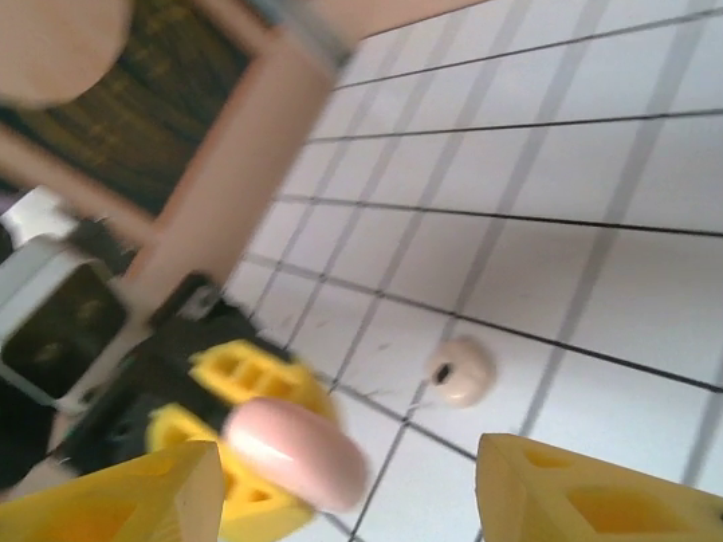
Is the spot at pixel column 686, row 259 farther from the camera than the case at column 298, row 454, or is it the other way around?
the spot at pixel column 686, row 259

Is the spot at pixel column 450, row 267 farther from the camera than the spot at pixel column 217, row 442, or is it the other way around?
the spot at pixel column 450, row 267

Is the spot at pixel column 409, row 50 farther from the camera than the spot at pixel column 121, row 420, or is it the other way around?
the spot at pixel column 409, row 50

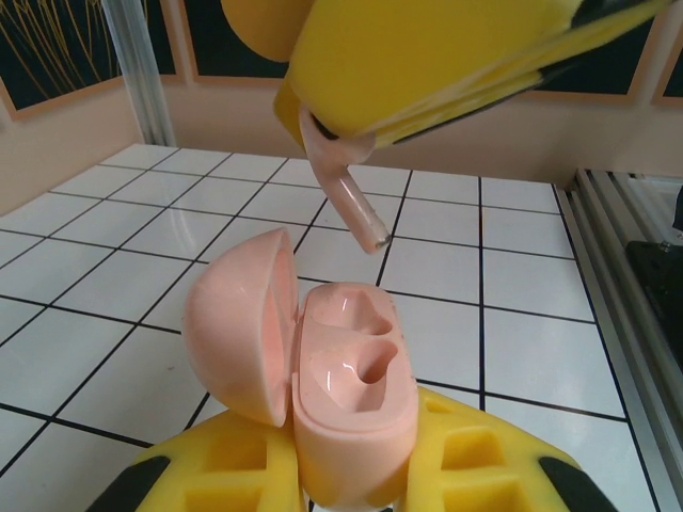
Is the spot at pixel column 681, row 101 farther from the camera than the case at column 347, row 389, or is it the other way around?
the spot at pixel column 681, row 101

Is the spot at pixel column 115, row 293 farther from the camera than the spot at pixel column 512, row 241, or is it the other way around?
the spot at pixel column 512, row 241

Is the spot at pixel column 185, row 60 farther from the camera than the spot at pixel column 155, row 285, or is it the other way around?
the spot at pixel column 185, row 60

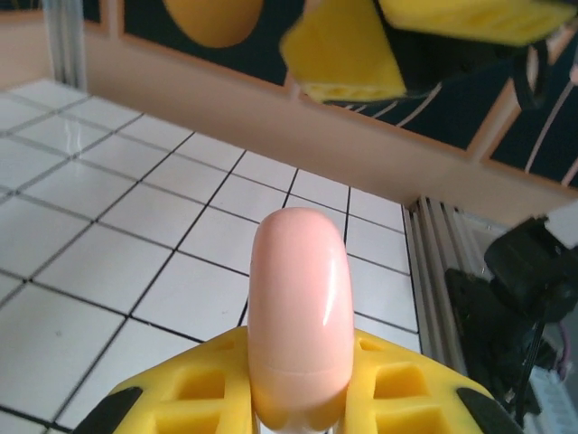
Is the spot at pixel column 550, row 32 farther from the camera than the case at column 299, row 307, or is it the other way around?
the spot at pixel column 550, row 32

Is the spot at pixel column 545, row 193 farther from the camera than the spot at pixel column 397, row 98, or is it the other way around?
the spot at pixel column 545, row 193

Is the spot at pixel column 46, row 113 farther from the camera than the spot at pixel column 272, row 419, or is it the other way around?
the spot at pixel column 46, row 113

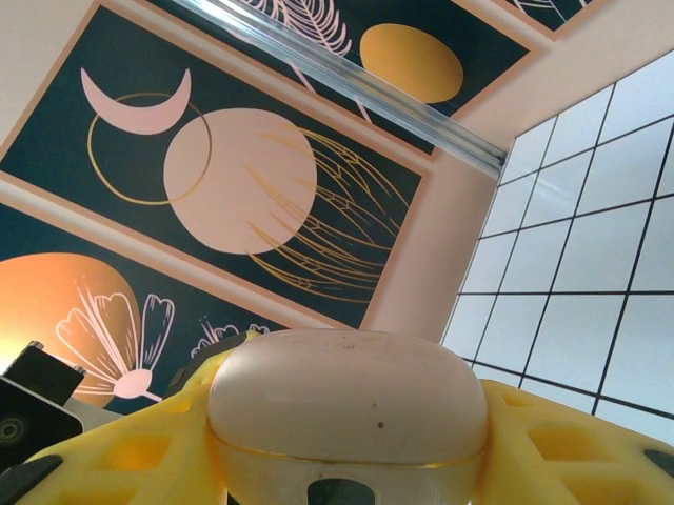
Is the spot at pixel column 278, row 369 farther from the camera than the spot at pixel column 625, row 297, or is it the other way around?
the spot at pixel column 625, row 297

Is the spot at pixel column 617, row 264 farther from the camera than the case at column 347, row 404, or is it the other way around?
the spot at pixel column 617, row 264

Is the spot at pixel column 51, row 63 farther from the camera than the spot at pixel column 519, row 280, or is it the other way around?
the spot at pixel column 51, row 63

